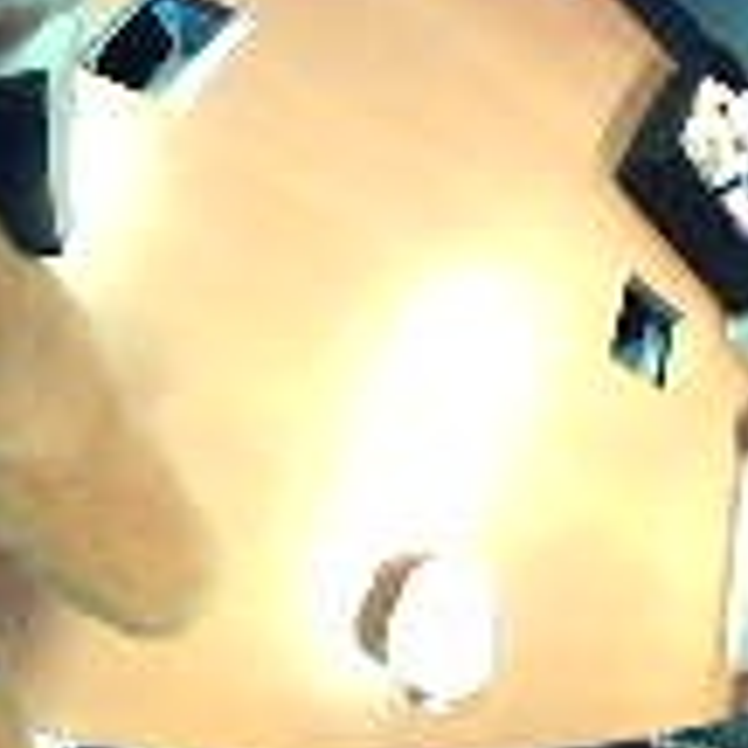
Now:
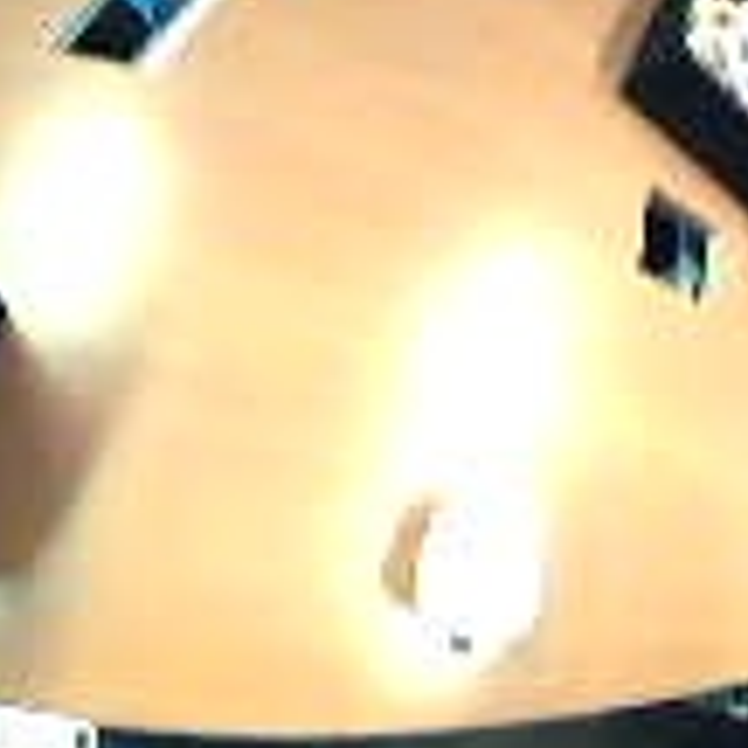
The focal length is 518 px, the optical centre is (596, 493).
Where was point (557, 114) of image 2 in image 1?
[551, 191]
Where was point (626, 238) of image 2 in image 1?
[599, 319]
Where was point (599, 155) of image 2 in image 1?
[584, 236]
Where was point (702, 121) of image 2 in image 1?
[687, 214]
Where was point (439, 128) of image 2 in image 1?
[442, 199]
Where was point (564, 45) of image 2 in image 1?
[567, 120]
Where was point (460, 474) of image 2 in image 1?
[429, 533]
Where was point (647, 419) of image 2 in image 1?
[600, 492]
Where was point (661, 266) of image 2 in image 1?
[628, 348]
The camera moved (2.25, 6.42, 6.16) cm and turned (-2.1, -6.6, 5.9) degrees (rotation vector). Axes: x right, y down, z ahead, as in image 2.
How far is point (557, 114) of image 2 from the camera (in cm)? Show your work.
Same point in image 1: (551, 191)
Lens distortion: too large to triangulate
Depth ≈ 60.8 cm
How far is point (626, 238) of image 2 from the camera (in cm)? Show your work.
Same point in image 1: (599, 319)
Lens distortion: too large to triangulate
Depth ≈ 66.9 cm
